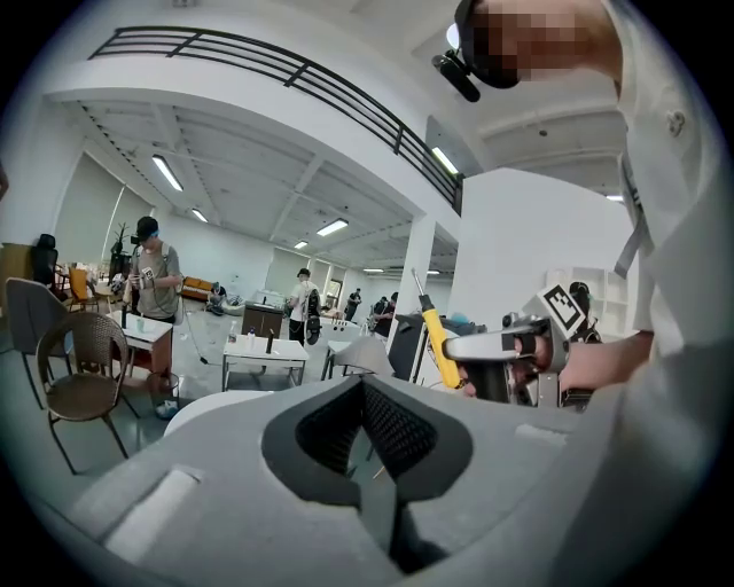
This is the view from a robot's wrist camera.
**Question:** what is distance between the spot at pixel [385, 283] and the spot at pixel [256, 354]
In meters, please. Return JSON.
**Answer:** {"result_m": 5.30}

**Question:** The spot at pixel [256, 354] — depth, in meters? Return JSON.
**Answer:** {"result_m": 1.22}

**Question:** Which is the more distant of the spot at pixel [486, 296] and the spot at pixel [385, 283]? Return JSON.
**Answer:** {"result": "spot at pixel [385, 283]"}

